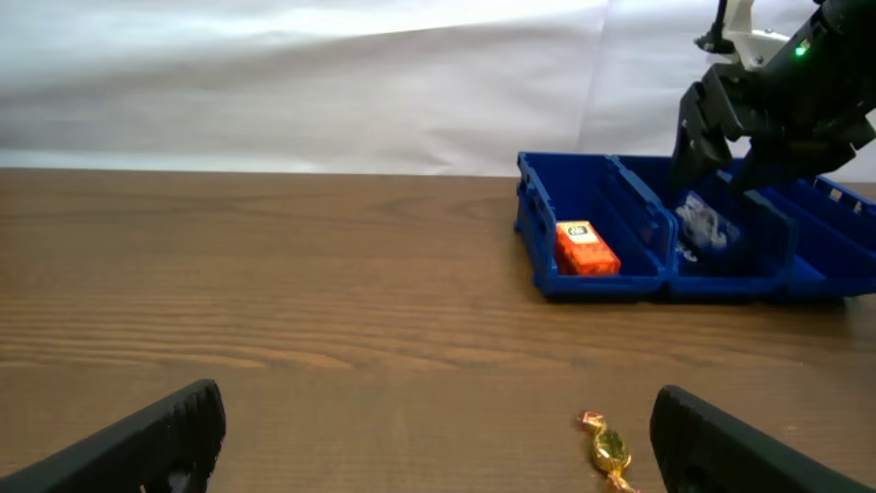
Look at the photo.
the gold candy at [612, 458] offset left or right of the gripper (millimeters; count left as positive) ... -99
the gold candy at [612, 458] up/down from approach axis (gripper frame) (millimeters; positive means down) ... 148
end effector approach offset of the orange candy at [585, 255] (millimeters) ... 266
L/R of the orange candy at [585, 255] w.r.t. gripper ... right
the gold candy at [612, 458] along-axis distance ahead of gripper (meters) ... 0.110
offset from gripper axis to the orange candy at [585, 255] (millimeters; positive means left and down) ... (-114, 97)
